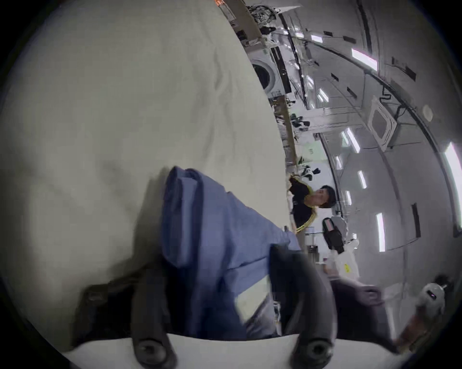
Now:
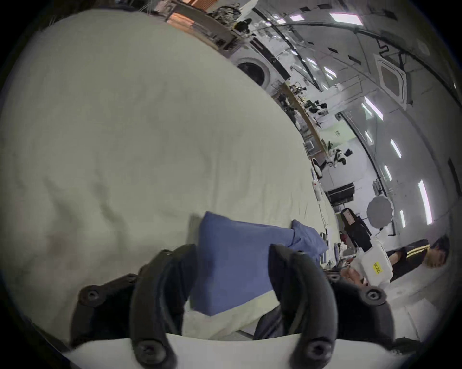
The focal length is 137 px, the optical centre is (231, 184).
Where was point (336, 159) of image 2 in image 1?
[303, 174]
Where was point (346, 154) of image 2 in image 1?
[314, 172]
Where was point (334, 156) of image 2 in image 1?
[303, 170]
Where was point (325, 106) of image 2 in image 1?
[307, 124]
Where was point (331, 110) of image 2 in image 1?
[311, 129]
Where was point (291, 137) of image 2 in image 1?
[277, 147]
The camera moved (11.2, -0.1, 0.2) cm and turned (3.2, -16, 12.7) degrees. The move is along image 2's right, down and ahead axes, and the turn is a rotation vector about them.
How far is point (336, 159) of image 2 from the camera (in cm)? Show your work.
In image 1: (303, 174)
Lens distortion: too large to triangulate
Depth by eye ~ 310.3 cm
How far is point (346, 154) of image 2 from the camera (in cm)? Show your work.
In image 1: (314, 172)
Lens distortion: too large to triangulate
Depth by eye ~ 307.7 cm
